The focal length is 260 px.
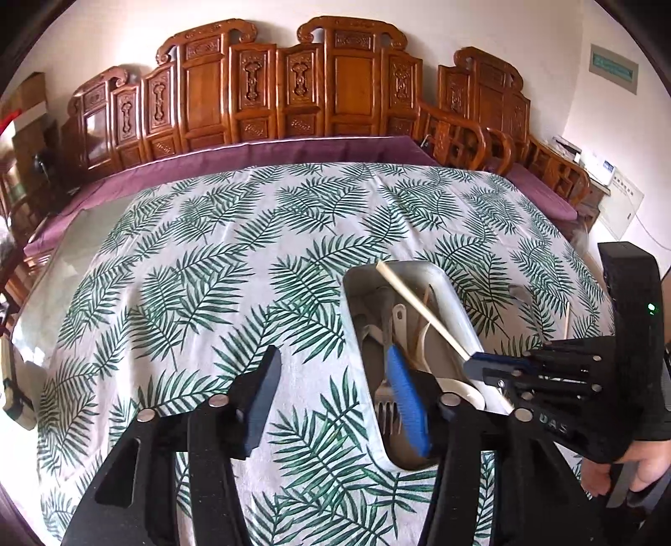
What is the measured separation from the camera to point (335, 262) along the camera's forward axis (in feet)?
1.163

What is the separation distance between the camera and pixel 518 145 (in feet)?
3.693

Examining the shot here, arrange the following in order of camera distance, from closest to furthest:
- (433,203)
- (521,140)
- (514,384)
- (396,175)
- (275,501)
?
1. (514,384)
2. (275,501)
3. (433,203)
4. (396,175)
5. (521,140)

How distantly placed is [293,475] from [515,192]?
843 millimetres

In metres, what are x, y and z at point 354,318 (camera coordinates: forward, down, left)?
(0.285, 0.036, -0.022)

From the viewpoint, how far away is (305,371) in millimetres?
252

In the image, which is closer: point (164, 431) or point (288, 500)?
point (164, 431)

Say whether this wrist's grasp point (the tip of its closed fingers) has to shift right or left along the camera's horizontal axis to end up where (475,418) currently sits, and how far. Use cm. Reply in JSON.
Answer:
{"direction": "right", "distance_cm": 4.4}

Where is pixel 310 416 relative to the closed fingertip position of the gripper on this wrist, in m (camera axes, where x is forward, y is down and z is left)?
(0.090, 0.087, 0.023)

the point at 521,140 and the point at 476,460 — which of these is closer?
the point at 476,460

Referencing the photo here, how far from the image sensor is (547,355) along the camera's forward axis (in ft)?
0.464

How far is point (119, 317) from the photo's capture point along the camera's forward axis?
0.876ft

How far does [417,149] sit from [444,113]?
0.217 m

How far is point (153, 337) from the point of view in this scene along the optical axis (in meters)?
0.257

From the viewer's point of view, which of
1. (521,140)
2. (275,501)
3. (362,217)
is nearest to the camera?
(275,501)

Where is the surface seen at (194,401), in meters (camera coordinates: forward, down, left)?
(0.217, 0.118, 0.143)

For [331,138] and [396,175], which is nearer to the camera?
[396,175]

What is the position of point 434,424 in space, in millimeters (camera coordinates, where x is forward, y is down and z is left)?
(68, 43, -31)

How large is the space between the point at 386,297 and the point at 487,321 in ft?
0.476

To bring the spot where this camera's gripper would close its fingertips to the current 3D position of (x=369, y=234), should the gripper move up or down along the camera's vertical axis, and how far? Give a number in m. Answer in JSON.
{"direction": "up", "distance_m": 0.116}

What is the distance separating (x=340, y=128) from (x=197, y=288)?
3.506ft

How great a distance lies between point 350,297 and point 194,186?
1.540 feet

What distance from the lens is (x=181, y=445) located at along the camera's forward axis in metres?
0.060

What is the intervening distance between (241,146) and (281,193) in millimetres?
712

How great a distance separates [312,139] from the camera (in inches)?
39.42

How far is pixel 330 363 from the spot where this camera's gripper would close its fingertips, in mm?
135

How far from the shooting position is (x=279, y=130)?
102.0 cm
